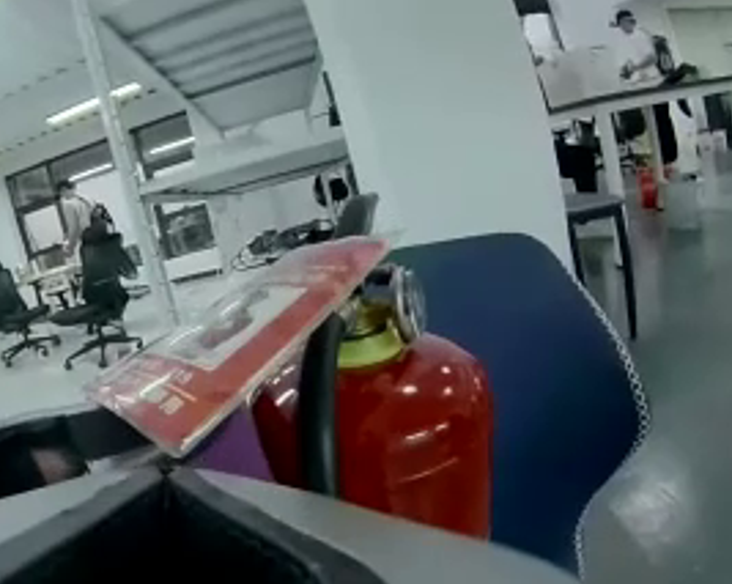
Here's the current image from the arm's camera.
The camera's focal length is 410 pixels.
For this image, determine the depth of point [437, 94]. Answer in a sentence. It's 561mm away.
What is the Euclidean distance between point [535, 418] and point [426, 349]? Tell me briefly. approx 346mm
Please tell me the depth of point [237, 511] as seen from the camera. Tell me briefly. Depth: 81mm.
